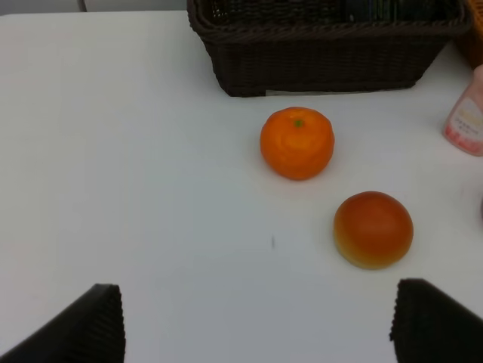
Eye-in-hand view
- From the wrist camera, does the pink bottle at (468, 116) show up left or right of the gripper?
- Right, I think.
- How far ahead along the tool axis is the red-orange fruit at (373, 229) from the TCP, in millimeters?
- The red-orange fruit at (373, 229) is 210 mm ahead.
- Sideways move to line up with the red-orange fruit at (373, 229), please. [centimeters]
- Roughly 9.7 cm to the right.
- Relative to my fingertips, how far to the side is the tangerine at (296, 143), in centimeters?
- Estimate: 4.4 cm to the right.
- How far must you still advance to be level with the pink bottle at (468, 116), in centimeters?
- That'd be 31.6 cm.
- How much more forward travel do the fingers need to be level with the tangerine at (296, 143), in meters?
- About 0.290 m, forward only.
